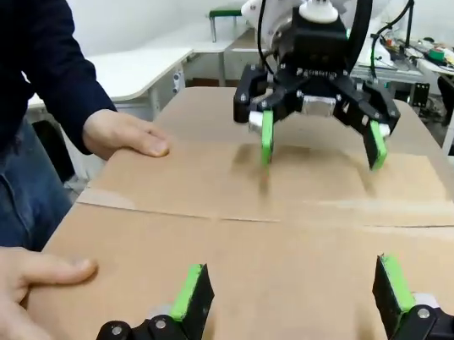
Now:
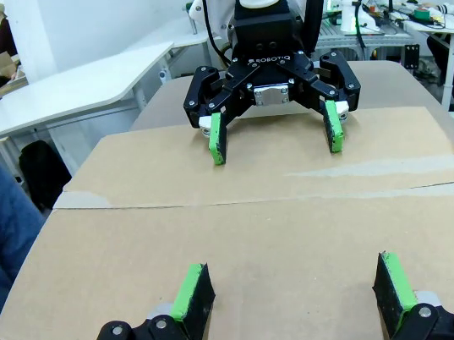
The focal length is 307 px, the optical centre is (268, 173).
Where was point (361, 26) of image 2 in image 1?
[376, 59]
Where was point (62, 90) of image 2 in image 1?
hidden
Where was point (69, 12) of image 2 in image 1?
[95, 0]
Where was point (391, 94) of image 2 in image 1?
[397, 134]
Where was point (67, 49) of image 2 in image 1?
[86, 36]
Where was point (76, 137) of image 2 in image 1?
hidden
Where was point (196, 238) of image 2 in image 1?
[218, 249]
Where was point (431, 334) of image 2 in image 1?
on the gripper
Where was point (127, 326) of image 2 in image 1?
on the gripper
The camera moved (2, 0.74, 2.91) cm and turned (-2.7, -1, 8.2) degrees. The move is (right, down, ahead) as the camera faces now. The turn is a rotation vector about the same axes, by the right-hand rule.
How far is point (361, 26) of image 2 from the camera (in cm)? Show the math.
Match in image 1: (376, 59)
Lens distortion: too large to triangulate
Depth: about 152.0 cm
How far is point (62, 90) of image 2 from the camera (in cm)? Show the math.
Match in image 1: hidden, so can't triangulate
Depth: about 83.0 cm
